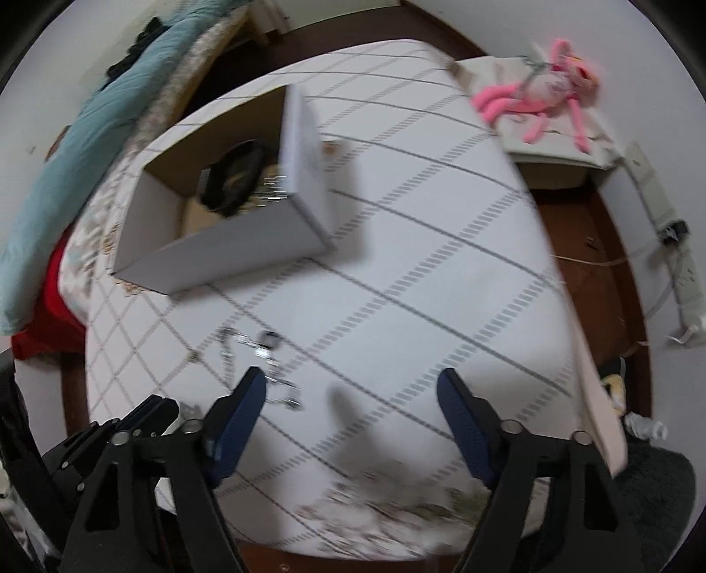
the surface at <541, 112> depth (from camera) (millimetres): 434
the surface at <432, 109> depth (from camera) (millimetres): 199
the surface at <442, 323>/the surface at <231, 168> farther from lens: surface at <231, 168>
depth at the surface at <415, 339> (millimetres): 161
the surface at <337, 155> camera distance (millimetres): 210
estimated depth of the surface at <428, 506> (millimetres): 132
